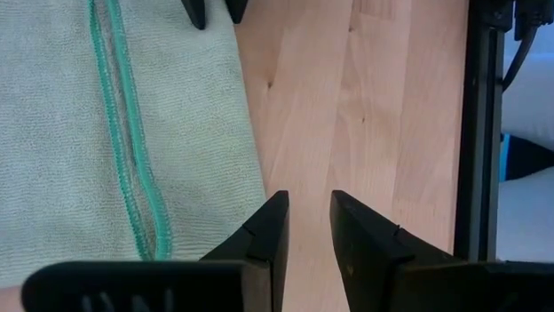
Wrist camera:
(1) Which one is less deep in the scene, point x=65, y=101 or point x=414, y=143?
Solution: point x=65, y=101
(2) Tell me the distance from the camera to point x=475, y=227. No need to be exact. Say it as you would aloud.
Solution: seven inches
(3) Straight-line distance, point x=65, y=101 to the black frame rail at pixel x=481, y=137? No need to be exact. Say it as you would aloud.
Solution: ten inches
